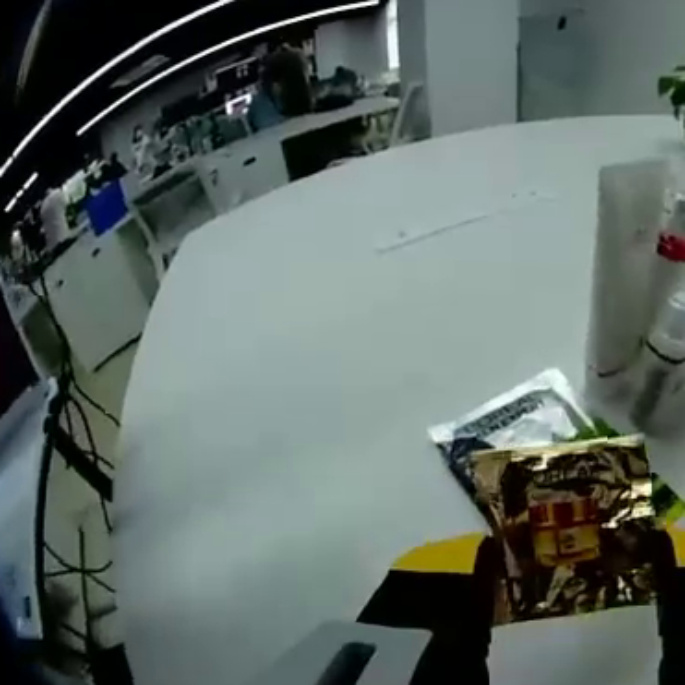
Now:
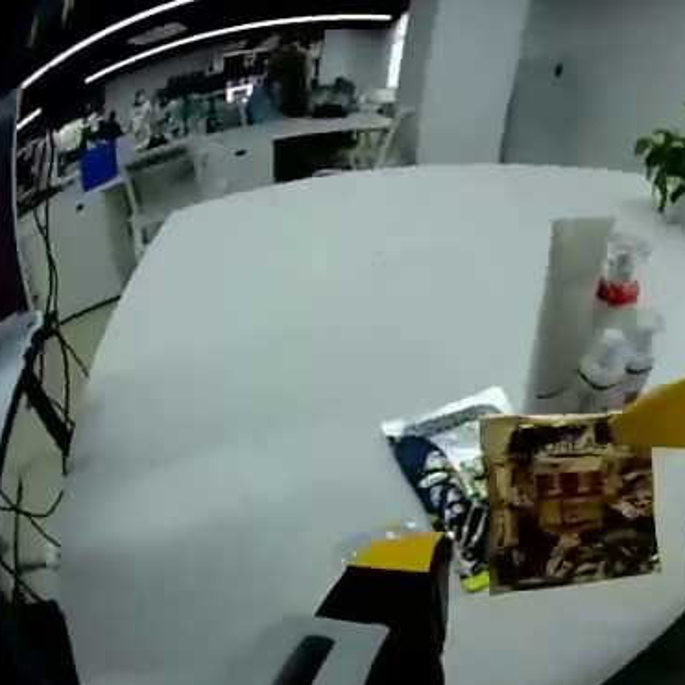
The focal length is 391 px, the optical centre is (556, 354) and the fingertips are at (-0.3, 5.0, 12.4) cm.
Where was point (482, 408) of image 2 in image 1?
[539, 395]
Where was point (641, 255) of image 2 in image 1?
out of view
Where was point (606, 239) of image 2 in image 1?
[662, 184]
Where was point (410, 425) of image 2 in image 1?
[461, 426]
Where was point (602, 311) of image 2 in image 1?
[666, 269]
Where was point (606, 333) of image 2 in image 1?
[676, 297]
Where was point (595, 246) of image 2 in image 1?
[650, 194]
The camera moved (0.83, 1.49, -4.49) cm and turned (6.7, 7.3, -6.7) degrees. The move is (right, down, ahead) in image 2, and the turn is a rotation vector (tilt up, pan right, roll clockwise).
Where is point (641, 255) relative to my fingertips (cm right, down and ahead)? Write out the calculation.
Match in image 1: out of view, so can't triangulate
Estimated depth: about 30.0 cm
Right of the camera: about 6.8 cm
Down from the camera: about -7.8 cm
From the fingertips = (right, down, depth) - fingertips = (6.8, -7.8, 30.0) - (-0.3, 5.0, 12.4) = (7.1, -12.8, 17.6) cm
Would closing now pinch that exact spot? no
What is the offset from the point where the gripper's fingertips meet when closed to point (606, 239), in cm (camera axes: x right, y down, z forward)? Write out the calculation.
Match in image 1: (662, 184)
Lens distortion: too large to triangulate
Estimated depth: about 27.6 cm
Right of the camera: about 3.7 cm
Down from the camera: about -8.4 cm
From the fingertips = (right, down, depth) - fingertips = (3.7, -8.4, 27.6) - (-0.3, 5.0, 12.4) = (4.0, -13.4, 15.2) cm
Would closing now pinch that exact spot? no
